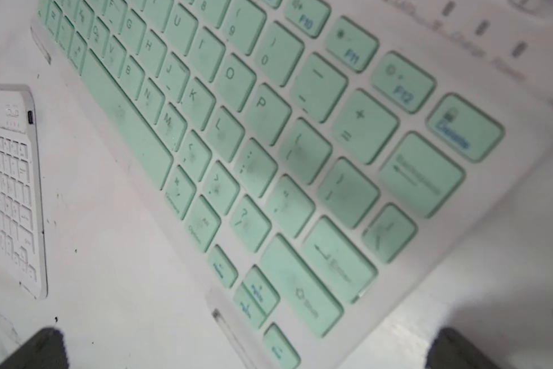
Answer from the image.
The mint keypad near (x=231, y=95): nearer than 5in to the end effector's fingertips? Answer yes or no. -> Yes.
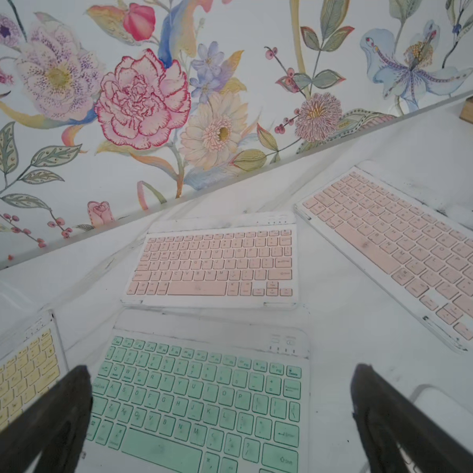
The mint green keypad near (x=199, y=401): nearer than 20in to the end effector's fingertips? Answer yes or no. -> Yes.
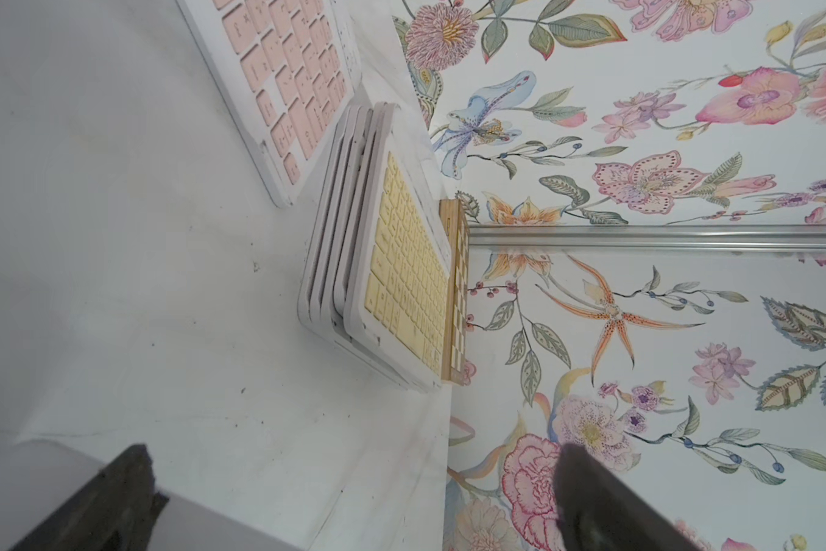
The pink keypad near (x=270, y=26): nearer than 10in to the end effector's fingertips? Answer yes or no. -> Yes.
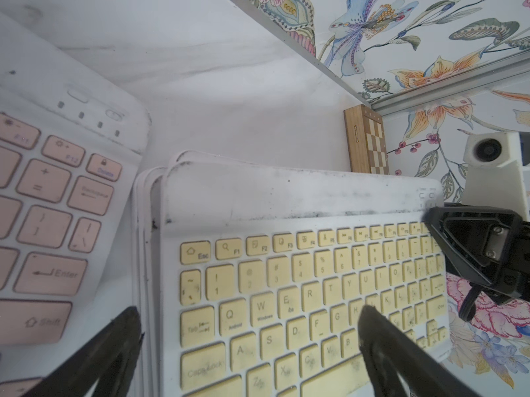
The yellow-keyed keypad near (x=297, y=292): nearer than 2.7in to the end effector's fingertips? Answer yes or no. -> Yes.
